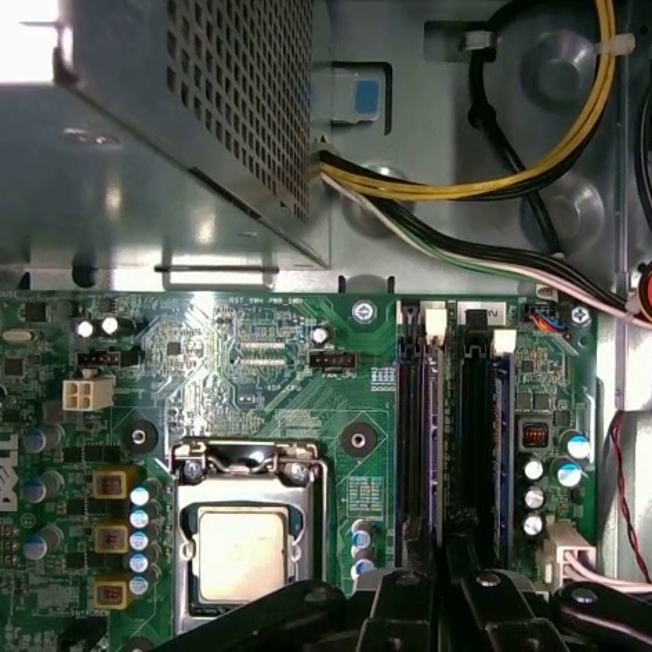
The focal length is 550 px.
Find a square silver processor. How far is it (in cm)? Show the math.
Pixel: (241, 558)
Opposite edges: (195, 554), (288, 556)
Apparent span = √((288 − 195)² + (556 − 554)²) = 93 px
Actual span ≈ 3.1 cm
Distance = focal length × actual span / apparent span = 550 × 3.1 / 93 = 18.3 cm
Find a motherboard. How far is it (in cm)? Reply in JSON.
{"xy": [178, 455], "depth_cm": 18.3}
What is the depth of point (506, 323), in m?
0.183
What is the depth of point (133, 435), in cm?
18.5
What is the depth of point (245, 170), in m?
0.096
